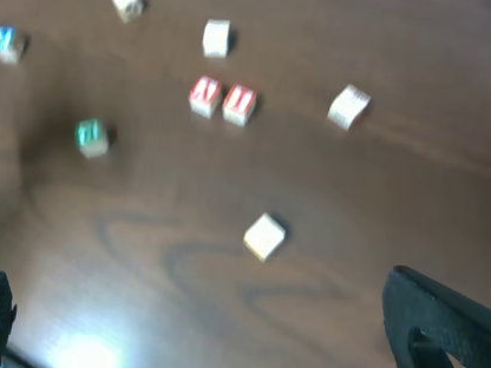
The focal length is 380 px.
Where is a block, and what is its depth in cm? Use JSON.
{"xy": [263, 236], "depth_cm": 39.7}
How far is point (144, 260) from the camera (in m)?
0.43
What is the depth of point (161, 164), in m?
0.48
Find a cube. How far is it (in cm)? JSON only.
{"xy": [207, 90], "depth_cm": 47.6}
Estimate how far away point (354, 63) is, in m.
0.50
